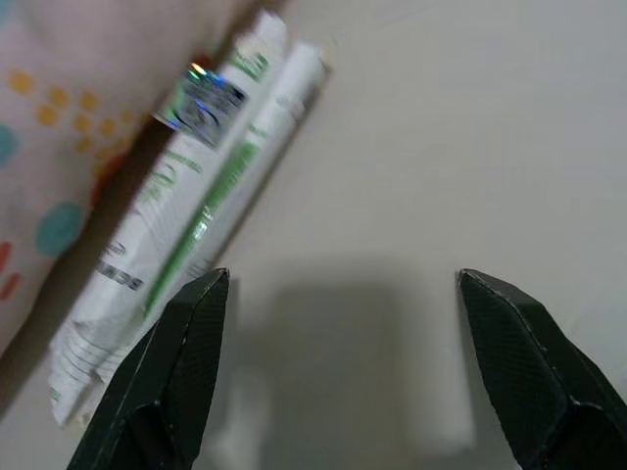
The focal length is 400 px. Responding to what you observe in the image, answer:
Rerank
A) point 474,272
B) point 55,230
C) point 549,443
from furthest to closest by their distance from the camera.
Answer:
point 55,230 → point 474,272 → point 549,443

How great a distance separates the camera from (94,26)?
11.3cm

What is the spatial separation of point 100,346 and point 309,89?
0.112 meters

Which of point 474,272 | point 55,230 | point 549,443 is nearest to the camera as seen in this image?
point 549,443

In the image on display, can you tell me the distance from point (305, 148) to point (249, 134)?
0.066 ft

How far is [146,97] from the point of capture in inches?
5.27

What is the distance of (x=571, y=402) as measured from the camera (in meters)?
0.064

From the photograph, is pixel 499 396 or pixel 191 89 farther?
pixel 191 89

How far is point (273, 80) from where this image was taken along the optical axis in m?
0.143

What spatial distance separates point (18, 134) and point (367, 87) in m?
0.111

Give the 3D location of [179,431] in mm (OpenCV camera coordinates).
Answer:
(-25, 36, 71)

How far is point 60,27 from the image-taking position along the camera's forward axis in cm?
10.7

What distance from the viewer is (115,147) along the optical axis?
0.442ft

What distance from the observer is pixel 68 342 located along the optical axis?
4.84 inches

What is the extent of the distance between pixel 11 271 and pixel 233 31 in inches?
4.58

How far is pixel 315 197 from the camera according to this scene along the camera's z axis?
13.2 cm

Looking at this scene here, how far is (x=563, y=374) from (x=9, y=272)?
148 millimetres

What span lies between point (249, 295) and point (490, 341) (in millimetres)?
72

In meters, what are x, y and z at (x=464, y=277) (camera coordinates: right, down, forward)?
(0.041, 0.012, 0.107)

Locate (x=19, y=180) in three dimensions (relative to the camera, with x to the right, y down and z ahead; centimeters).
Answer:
(-8.6, -1.6, 11.3)

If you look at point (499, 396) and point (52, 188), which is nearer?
point (499, 396)

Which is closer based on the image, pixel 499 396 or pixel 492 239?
pixel 499 396

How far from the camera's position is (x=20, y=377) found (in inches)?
5.27
